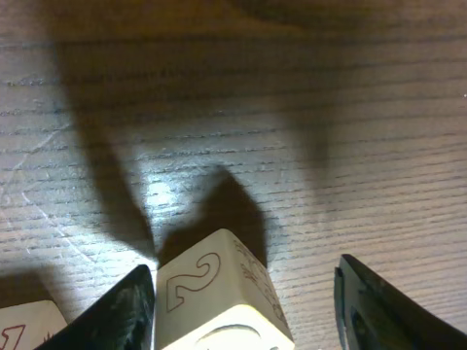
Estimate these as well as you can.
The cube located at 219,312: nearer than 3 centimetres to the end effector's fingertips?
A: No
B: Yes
B: Yes

